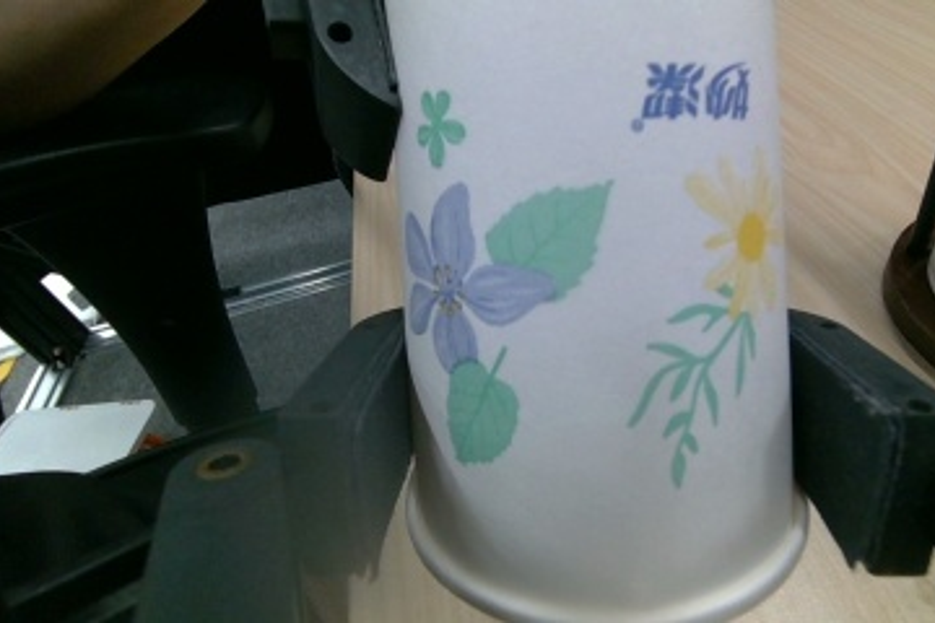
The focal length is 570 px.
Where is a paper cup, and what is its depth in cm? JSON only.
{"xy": [609, 504], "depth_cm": 5.8}
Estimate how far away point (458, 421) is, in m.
0.063
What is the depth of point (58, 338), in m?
1.236
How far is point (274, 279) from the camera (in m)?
1.381
